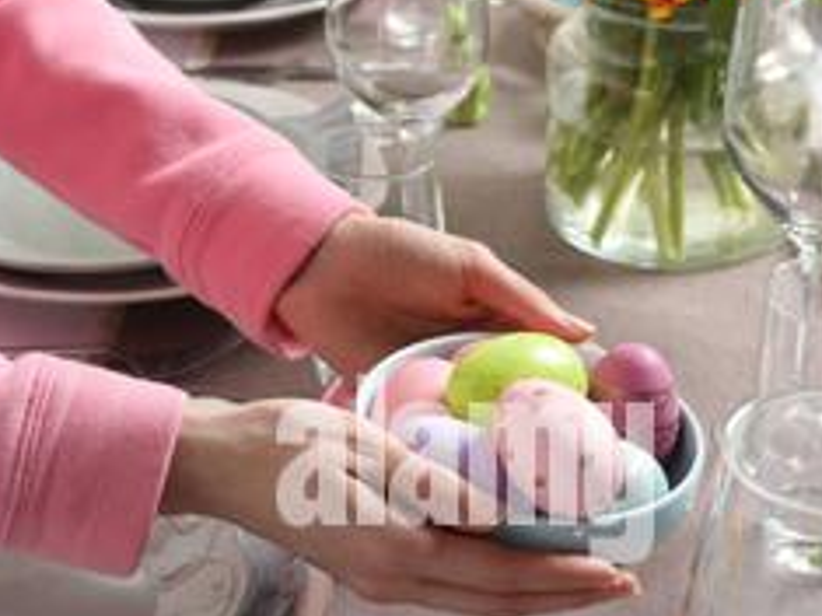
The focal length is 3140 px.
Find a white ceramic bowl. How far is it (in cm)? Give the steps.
Pixel: (592, 530)
Opposite edges: (372, 369), (676, 530)
Size in the image = sqrt((676 - 372)**2 + (530 - 369)**2) = 344 px
Real size ~ 14.7 cm
Depth = focal length * real size / size in the image = 3140 * 14.7 / 344 = 134.2 cm
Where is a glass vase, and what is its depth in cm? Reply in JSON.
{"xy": [645, 138], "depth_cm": 162.5}
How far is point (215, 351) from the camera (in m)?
1.573
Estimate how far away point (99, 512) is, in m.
1.332
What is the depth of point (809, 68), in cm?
142.6
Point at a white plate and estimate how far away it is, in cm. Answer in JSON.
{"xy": [71, 281], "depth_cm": 163.1}
